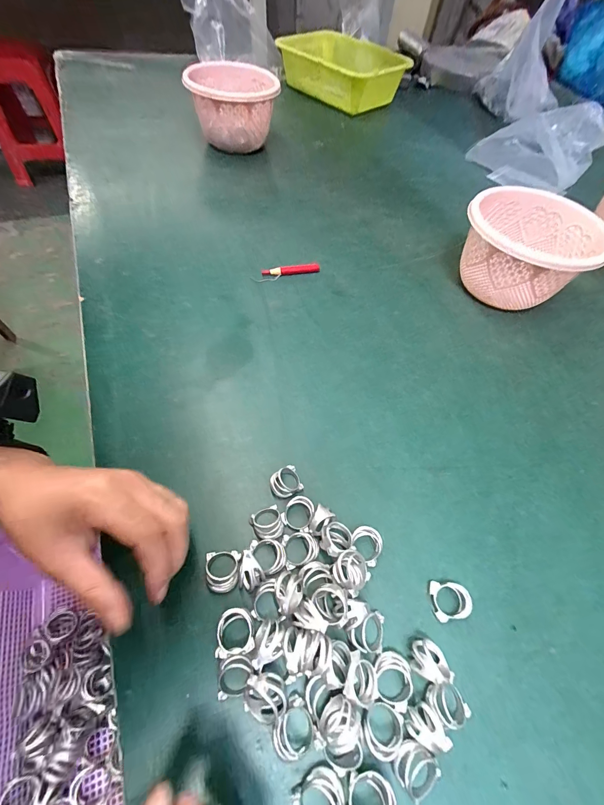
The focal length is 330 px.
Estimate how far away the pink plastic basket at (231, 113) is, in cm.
56.1
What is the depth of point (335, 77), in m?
0.700
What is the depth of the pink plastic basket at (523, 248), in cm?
39.9
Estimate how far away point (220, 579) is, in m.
0.219
